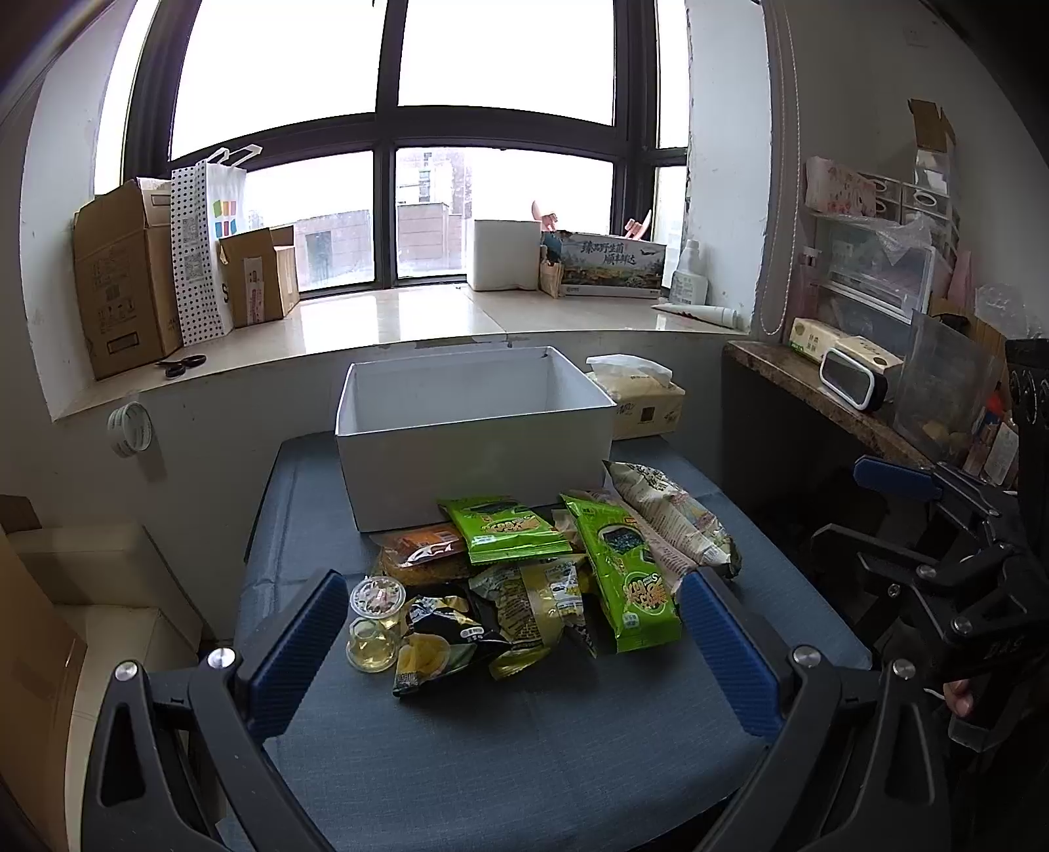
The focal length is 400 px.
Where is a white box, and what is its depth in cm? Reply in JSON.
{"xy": [413, 445], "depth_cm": 36.8}
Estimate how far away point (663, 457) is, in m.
0.553
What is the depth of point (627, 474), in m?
0.425
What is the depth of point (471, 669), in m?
0.283
